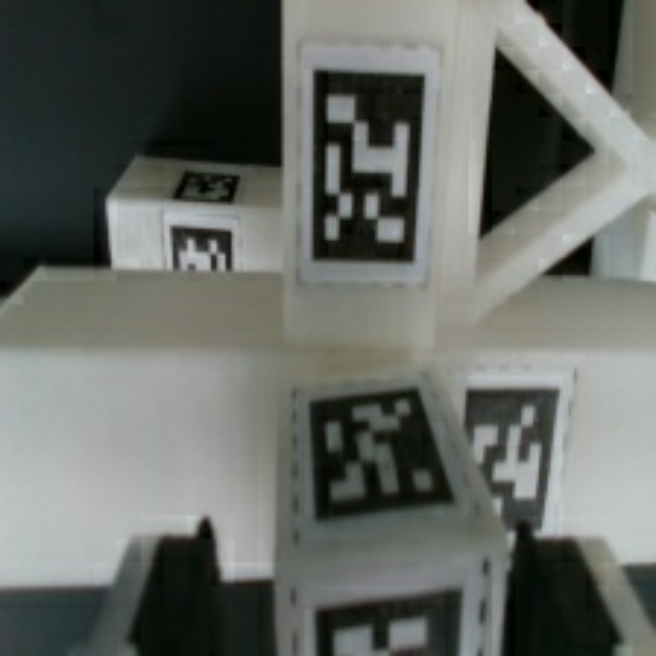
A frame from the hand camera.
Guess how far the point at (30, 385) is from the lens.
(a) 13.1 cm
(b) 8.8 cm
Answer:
b
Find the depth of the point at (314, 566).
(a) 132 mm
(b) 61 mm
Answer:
b
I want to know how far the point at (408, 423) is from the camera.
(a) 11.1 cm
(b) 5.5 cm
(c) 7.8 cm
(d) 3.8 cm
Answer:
c
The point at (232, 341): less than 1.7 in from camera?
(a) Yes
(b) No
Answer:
b
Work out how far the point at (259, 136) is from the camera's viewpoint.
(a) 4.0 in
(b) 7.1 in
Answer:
b
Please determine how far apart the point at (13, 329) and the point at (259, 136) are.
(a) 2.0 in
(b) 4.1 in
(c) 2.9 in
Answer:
b
